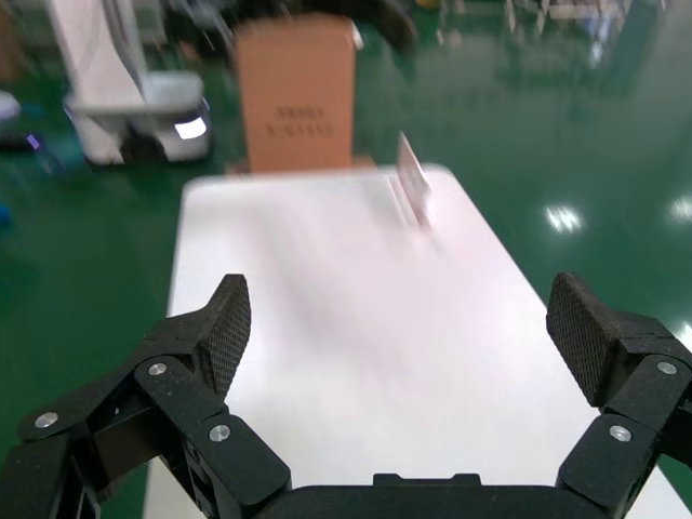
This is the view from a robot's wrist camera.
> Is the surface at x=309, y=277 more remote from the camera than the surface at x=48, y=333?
No
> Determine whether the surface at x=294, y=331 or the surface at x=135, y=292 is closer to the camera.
The surface at x=294, y=331
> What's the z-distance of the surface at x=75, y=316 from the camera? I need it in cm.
153 cm
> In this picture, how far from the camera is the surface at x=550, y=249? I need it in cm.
178 cm
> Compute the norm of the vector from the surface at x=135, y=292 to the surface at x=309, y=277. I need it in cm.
108 cm
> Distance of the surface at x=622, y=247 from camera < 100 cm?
No
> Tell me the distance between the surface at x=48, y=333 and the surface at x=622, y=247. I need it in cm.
202 cm
